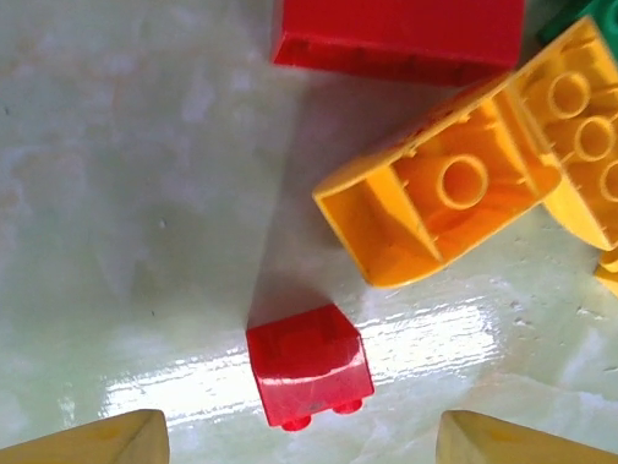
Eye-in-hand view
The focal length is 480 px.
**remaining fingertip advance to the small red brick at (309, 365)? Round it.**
4 centimeters.

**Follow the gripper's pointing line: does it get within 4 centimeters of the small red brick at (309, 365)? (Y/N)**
Y.

